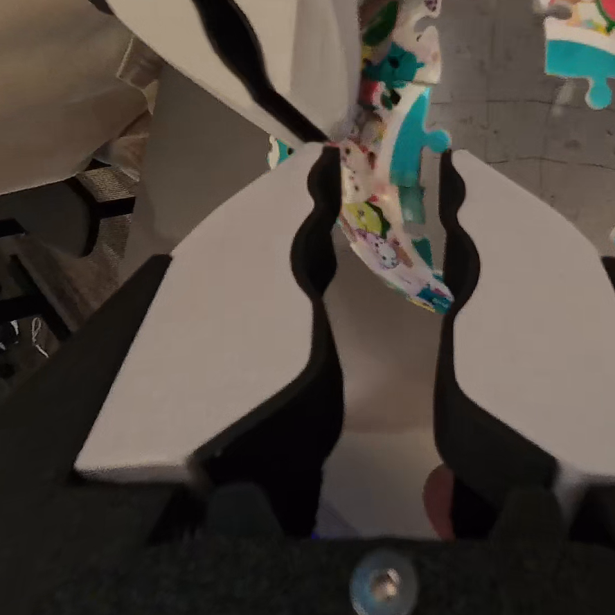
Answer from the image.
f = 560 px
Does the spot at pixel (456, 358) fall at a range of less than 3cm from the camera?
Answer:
No
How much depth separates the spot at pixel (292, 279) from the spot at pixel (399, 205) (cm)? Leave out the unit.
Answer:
5.2
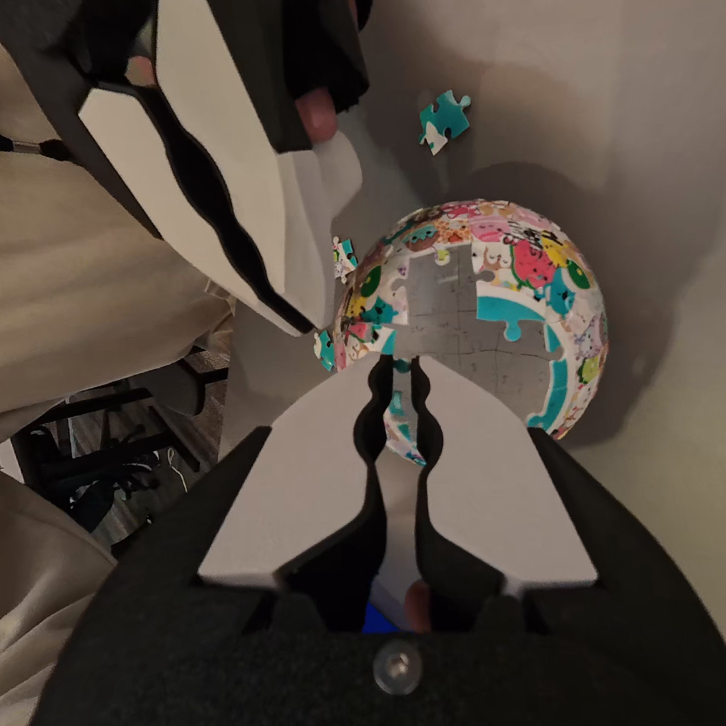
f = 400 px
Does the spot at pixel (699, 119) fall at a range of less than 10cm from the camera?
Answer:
No
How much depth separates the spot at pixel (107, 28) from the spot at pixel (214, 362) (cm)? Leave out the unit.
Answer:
157.7
